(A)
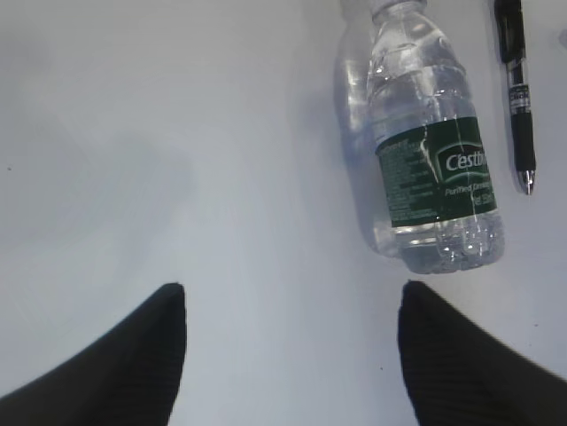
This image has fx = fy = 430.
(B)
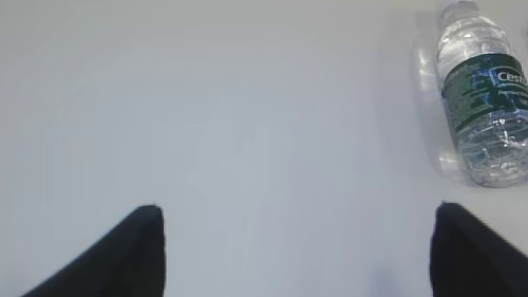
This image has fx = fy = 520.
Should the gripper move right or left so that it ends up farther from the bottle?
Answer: Left.
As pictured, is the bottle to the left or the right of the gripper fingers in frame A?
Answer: Right.
